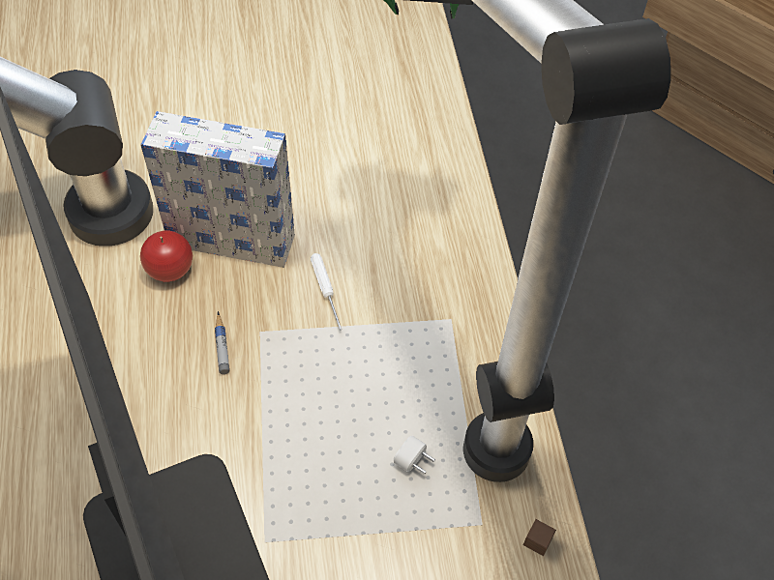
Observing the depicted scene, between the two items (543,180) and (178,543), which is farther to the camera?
(178,543)

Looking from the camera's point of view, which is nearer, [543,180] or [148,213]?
[543,180]

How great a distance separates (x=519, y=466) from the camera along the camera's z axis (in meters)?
1.125

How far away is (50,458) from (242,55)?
71.4 centimetres

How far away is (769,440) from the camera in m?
2.065

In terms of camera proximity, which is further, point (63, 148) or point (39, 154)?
point (39, 154)

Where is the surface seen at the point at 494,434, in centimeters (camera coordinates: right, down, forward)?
(12.1, 16.2, 108.4)

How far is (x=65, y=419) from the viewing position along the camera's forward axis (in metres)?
1.181

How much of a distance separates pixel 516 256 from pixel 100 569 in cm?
145.0

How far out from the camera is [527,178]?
2455 mm

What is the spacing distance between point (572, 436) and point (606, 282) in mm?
416

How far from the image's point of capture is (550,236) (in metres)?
0.775

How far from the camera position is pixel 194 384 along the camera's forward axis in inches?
47.70

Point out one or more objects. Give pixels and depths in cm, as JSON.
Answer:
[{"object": "block", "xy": [539, 537], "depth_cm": 108.5}, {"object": "screwdriver", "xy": [323, 281], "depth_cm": 128.4}]

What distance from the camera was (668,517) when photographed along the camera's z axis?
196.3 centimetres

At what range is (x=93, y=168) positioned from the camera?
1.207 metres

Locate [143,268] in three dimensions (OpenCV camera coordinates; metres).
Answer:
(-0.319, -0.029, 1.269)

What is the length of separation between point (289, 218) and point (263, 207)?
0.084 metres
